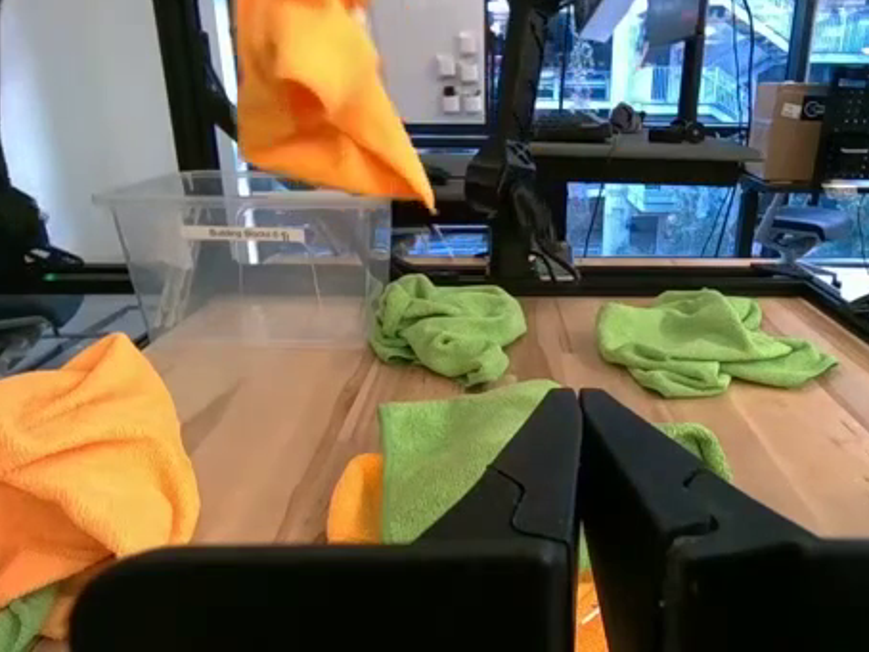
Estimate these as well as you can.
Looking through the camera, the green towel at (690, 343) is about fifty-seven centimetres away.
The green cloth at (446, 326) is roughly thirteen centimetres across.
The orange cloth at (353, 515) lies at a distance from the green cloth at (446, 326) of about twenty-four centimetres.
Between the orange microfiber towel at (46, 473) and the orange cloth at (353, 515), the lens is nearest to the orange microfiber towel.
